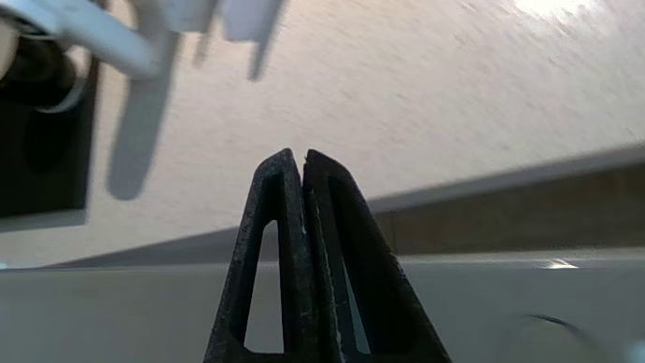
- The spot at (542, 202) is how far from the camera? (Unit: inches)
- 49.0 in
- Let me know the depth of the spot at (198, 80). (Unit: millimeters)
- 585 mm
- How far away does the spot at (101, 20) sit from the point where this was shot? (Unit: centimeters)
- 55.6 cm
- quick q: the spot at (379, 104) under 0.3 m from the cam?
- no
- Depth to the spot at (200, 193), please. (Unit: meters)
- 0.554 m
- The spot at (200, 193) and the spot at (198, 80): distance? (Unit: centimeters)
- 11.6 cm
